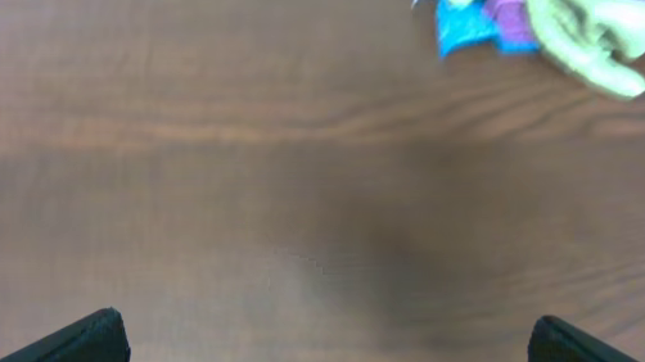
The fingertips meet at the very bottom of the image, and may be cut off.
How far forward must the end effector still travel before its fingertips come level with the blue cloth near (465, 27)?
About 13.3 in along the axis.
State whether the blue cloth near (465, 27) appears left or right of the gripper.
The blue cloth near (465, 27)? right.
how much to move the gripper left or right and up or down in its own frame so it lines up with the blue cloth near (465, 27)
Move the gripper 5.0 in right and 2.0 in up.
